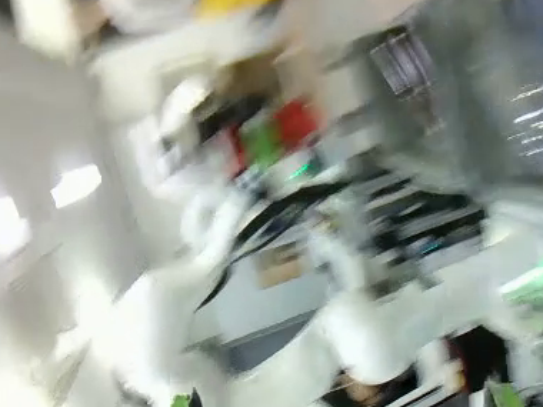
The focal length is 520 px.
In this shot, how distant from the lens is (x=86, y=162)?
472.5cm

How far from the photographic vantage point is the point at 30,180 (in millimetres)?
3358

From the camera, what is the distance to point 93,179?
4791 mm

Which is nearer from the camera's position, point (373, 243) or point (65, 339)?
point (373, 243)

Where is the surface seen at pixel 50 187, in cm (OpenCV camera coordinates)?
(-167.3, -15.2, 367.2)

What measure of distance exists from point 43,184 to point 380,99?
128.18 inches

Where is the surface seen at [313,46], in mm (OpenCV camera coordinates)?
(166, -668, 2115)

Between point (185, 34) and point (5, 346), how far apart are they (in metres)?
4.311

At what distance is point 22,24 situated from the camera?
4944mm

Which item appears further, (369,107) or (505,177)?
(369,107)

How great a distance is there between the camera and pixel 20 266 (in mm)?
2812

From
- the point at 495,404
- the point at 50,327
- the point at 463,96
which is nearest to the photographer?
the point at 495,404

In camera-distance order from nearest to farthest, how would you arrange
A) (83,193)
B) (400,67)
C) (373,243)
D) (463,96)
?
(463,96), (400,67), (373,243), (83,193)

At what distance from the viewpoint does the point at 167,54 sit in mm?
5706

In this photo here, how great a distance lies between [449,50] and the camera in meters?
0.503

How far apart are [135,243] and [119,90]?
1.751 meters

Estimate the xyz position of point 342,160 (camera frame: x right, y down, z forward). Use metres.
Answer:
(0.320, -0.199, 2.340)

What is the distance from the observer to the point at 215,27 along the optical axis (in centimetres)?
572.1

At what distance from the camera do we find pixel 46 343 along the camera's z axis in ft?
9.040

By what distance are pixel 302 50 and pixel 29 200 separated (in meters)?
2.145

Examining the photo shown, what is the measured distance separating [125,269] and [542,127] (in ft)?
15.230

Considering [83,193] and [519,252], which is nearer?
[519,252]

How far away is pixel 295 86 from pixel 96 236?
264.3 cm
